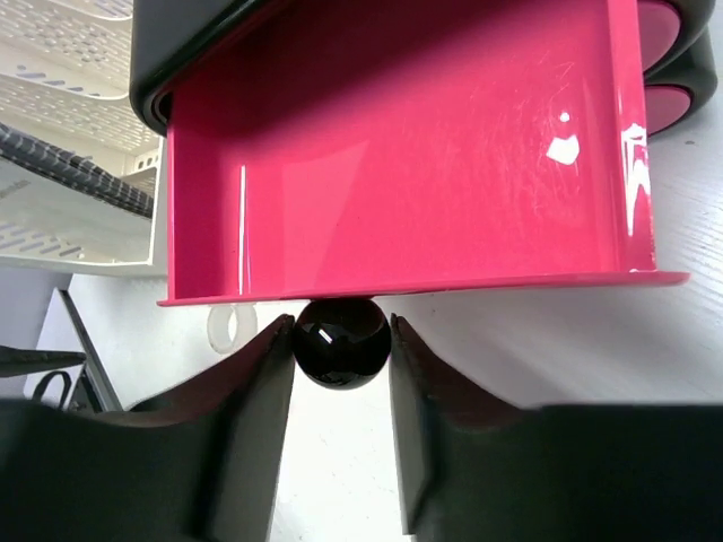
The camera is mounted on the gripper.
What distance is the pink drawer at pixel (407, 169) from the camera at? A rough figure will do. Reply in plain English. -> The range from the camera to the pink drawer at pixel (407, 169) is 15 centimeters.
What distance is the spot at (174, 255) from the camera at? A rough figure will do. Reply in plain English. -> The range from the camera to the spot at (174, 255) is 18 centimeters.
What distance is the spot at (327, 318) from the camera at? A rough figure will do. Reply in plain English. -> The range from the camera to the spot at (327, 318) is 13 centimeters.
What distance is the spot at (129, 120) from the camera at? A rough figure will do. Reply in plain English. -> The range from the camera to the spot at (129, 120) is 47 centimeters.
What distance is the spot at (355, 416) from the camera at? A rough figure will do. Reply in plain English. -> The range from the camera to the spot at (355, 416) is 32 centimeters.
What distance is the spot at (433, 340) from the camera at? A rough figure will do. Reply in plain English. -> The range from the camera to the spot at (433, 340) is 28 centimeters.
